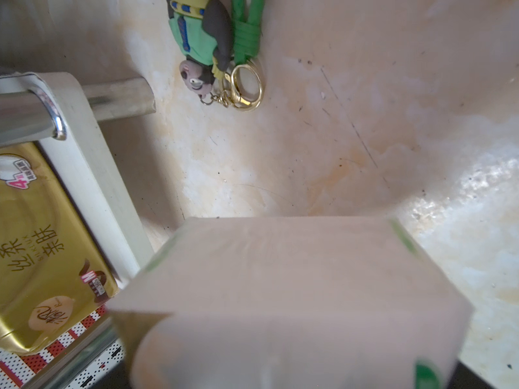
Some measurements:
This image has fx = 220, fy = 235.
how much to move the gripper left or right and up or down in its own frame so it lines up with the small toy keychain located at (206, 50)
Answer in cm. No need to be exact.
4 centimeters to the left, 10 centimeters up

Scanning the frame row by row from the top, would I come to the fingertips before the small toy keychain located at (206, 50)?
no

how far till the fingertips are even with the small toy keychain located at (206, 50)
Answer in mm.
79 millimeters

